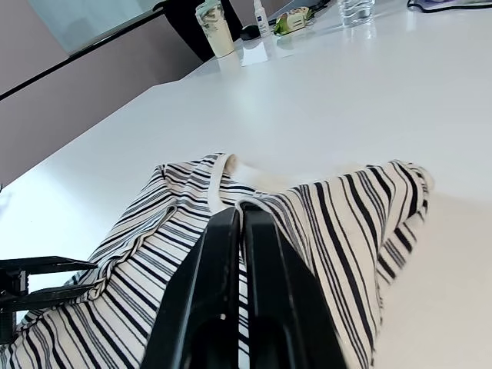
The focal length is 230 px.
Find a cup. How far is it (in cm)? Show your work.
Pixel: (209, 13)
Edges: (205, 33), (226, 23)
Size in pixels = sqrt((226 - 205)^2 + (33 - 23)^2) = 23 px
Real size ≈ 7.0 cm
Distance = focal length * real size / size in pixels = 230 * 7.0 / 23 = 70.0 cm
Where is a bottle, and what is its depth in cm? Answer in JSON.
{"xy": [265, 26], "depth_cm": 70.4}
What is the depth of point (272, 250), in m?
0.068
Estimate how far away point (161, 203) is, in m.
0.274
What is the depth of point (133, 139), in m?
0.510
